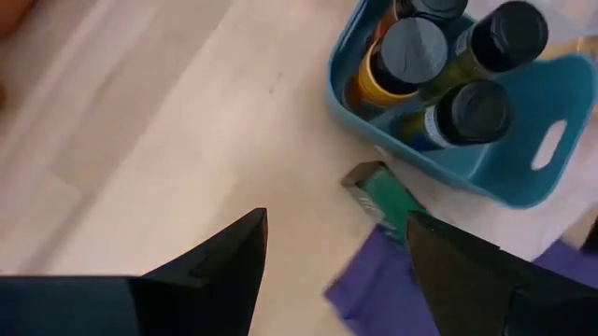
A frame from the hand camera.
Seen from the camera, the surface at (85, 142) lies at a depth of two hundred sixty-six millimetres.
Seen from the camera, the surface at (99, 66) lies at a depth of two hundred sixty-seven millimetres.
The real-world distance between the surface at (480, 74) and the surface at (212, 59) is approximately two hundred twenty-seven millimetres.
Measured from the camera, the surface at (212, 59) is two hundred eighty-one millimetres away.
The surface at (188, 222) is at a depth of two hundred eighty millimetres.
